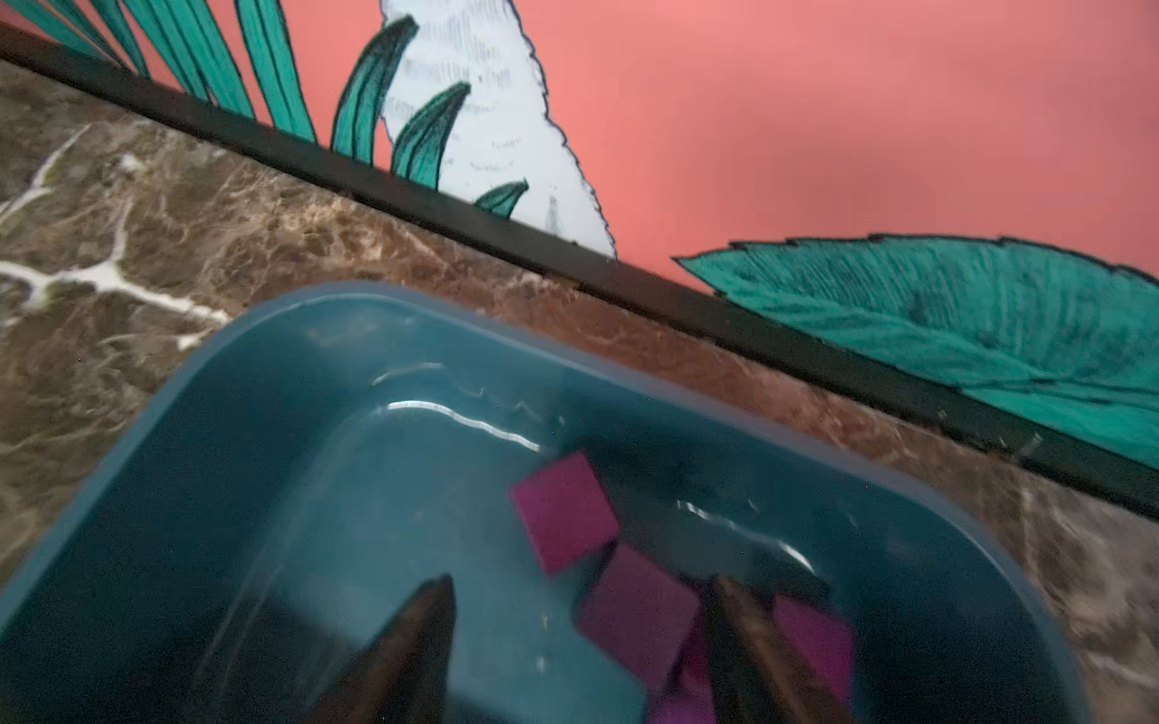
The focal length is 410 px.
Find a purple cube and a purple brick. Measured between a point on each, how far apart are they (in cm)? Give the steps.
Purple cube: pixel (561, 501), depth ≈ 13.8 cm
Purple brick: pixel (818, 635), depth ≈ 14.2 cm
Offset across the image ≈ 10.0 cm
Depth offset = 14.2 - 13.8 = 0.4 cm
Straight-line distance = sqrt(offset across the image^2 + depth offset^2) = sqrt(10.0^2 + 0.4^2) = 10.0 cm
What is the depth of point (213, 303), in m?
0.193
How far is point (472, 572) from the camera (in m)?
0.154
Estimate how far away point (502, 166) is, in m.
0.219
